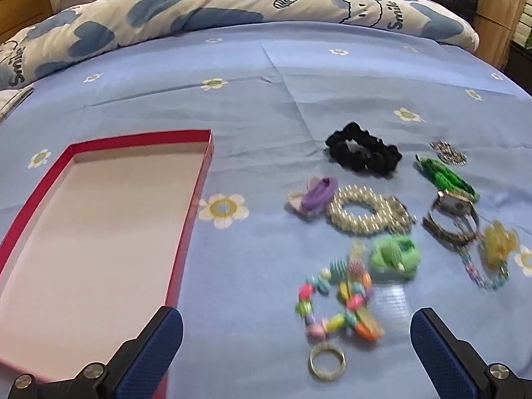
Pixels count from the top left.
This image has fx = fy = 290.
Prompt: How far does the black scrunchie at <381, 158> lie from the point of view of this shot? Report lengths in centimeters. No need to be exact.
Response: Roughly 31 cm.

